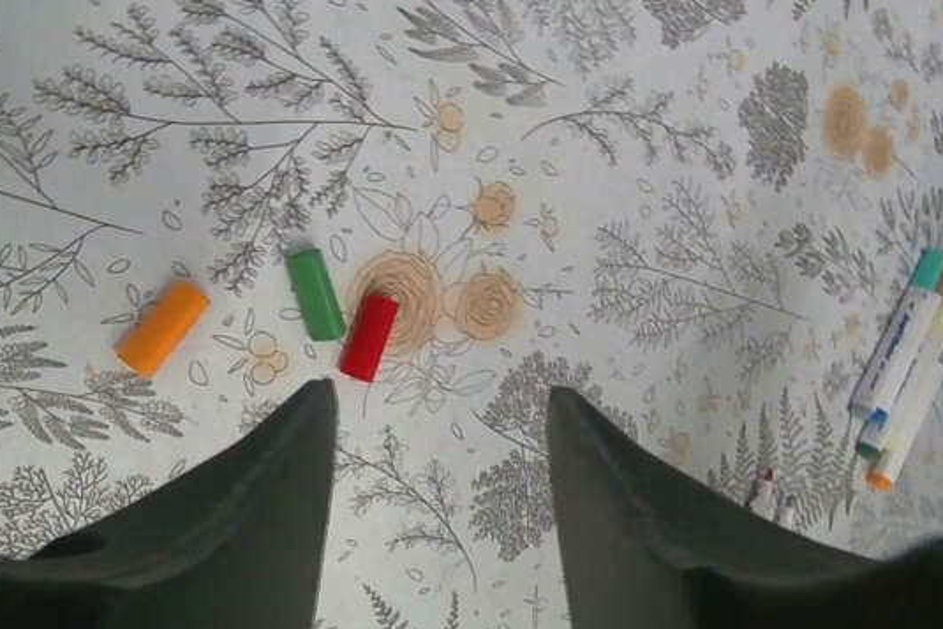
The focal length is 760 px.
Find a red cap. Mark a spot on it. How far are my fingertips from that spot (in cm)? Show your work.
Where the fingertips would meet: at (445, 400), depth ≈ 14.9 cm
Red cap: at (378, 309), depth ≈ 26.7 cm
Forward = object depth - fingertip depth = 26.7 - 14.9 = 11.8 cm
Right of the fingertips ≈ -2.6 cm
Down from the fingertips ≈ -1.7 cm
Straight-line distance = √(forward² + right² + down²) = √(11.8² + (-2.6)² + (-1.7)²) = 12.2 cm
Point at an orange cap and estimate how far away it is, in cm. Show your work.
Position in the image: (148, 344)
Edges: (131, 367), (193, 286)
Size in pixels = √((193 - 131)² + (367 - 286)²) = 102 px
True size ≈ 3.0 cm
Depth = focal length × true size / size in pixels = 760 × 3.0 / 102 = 22.4 cm
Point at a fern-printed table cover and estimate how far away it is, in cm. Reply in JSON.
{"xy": [621, 106], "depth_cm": 32.4}
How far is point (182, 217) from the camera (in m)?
0.234
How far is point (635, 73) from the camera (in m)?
0.327
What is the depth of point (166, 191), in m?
0.231
